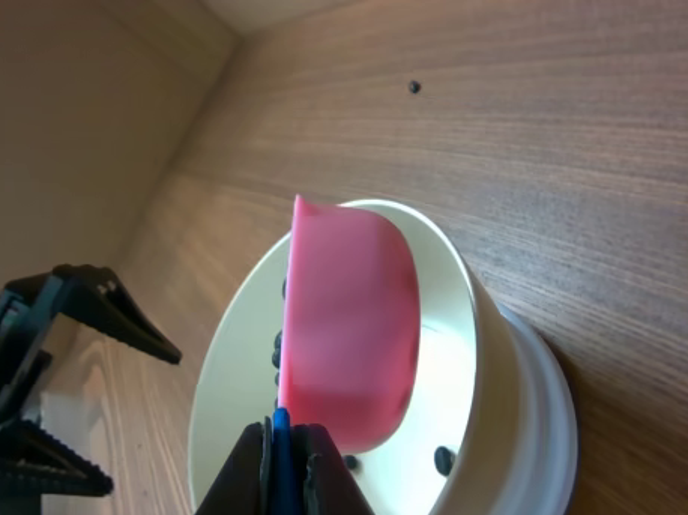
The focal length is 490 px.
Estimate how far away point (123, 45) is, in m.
0.803
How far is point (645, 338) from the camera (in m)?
0.203
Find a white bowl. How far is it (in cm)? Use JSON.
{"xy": [491, 407], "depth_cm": 15.1}
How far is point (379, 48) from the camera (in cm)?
47.8
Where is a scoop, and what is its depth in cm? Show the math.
Pixel: (350, 310)
Endpoints: (284, 322), (418, 332)
Apparent size = sqrt((418 - 284)^2 + (332 - 322)^2) = 134 px
Real size ≈ 3.6 cm
Distance from the camera = focal length * real size / apparent size = 490 * 3.6 / 134 = 13.2 cm
